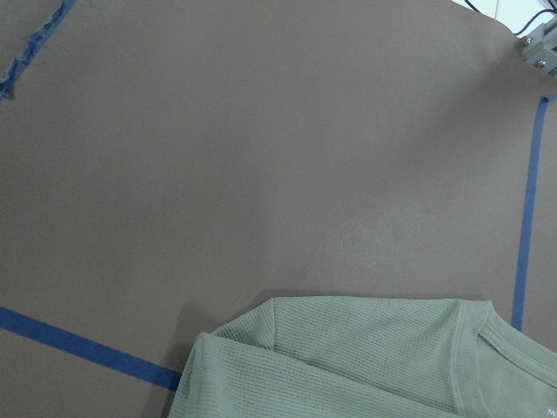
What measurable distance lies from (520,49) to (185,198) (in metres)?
0.364

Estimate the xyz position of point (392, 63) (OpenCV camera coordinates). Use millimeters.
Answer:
(97, -127, 346)

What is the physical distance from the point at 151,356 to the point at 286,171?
14.7 centimetres

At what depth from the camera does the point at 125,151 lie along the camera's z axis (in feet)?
0.854

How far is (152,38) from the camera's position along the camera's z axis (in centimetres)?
28.9

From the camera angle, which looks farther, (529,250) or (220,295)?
(529,250)

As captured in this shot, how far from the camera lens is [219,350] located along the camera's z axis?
0.231 m

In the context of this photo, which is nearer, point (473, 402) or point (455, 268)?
point (473, 402)

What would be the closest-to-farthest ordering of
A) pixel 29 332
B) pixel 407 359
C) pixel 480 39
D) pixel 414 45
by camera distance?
pixel 29 332 < pixel 407 359 < pixel 414 45 < pixel 480 39

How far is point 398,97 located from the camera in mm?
337

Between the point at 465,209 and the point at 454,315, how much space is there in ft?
0.281

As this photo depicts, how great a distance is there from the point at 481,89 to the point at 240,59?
22.3 centimetres

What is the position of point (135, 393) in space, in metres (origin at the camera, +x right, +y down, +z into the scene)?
(-0.079, 0.101, 0.224)

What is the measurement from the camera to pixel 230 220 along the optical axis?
0.267 m

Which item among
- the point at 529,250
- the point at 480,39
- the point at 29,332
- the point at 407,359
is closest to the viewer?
the point at 29,332

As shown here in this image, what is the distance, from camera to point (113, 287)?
23.6cm

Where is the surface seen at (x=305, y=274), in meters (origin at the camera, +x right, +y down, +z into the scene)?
(0.017, 0.042, 0.270)

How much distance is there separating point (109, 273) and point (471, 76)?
34.4 cm

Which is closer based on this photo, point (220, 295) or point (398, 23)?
point (220, 295)

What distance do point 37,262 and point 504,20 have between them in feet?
2.124

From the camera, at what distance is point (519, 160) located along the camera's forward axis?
0.355 m

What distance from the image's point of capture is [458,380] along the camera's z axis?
10.87 inches

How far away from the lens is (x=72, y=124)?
0.256 metres
